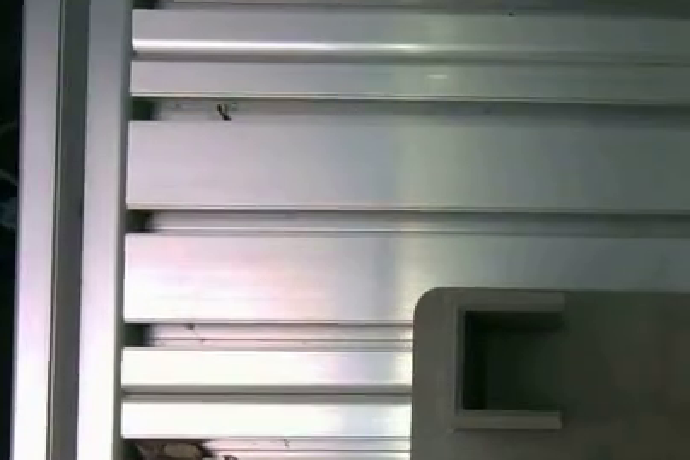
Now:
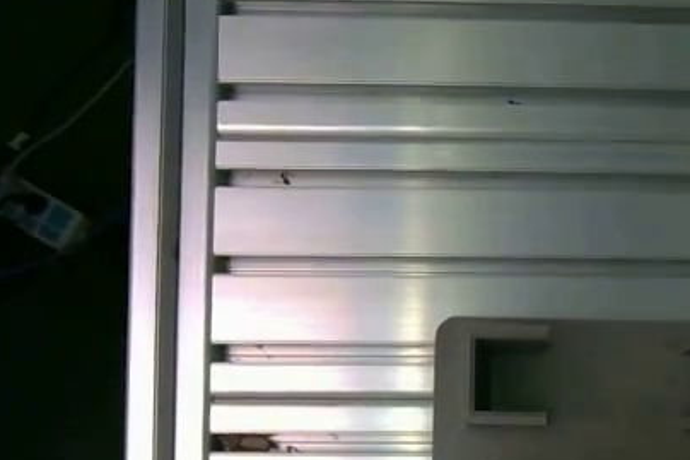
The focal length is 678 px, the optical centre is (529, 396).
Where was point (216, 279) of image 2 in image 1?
[130, 239]
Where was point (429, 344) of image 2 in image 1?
[408, 324]
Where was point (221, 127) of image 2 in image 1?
[137, 43]
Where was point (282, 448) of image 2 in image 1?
[219, 458]
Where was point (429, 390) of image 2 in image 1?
[406, 383]
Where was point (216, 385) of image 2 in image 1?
[129, 376]
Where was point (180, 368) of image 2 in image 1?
[83, 353]
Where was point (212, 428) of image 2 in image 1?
[125, 432]
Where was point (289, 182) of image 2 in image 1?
[229, 115]
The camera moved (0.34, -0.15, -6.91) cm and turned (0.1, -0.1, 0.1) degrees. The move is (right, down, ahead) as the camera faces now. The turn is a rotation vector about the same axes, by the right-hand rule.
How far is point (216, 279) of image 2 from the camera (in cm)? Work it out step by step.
In image 1: (130, 239)
Lens distortion: small
Corrected for the turn = (130, 239) rotated by (-0.1, 0.1, -0.1) degrees = (131, 241)
Parallax in x = 131 - 216 = -85 px
Pixels from centre = 131 - 529 = -398 px
Depth = (focal length * move right - pixels from centre * move ahead) / parallax = (678 * 0.34 - (-398) * (-6.91)) / (-85) = (230.52 - 2750.18) / (-85) = -2519.66 / (-85) = 29.6 cm
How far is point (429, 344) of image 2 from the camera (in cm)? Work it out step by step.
In image 1: (408, 324)
Lens distortion: small
Corrected for the turn = (408, 324) rotated by (-0.1, 0.1, -0.1) degrees = (409, 325)
Parallax in x = 409 - 429 = -20 px
Pixels from centre = 409 - 529 = -120 px
Depth = (focal length * move right - pixels from centre * move ahead) / parallax = (678 * 0.34 - (-120) * (-6.91)) / (-20) = (230.52 - 829.2) / (-20) = -598.68 / (-20) = 29.9 cm
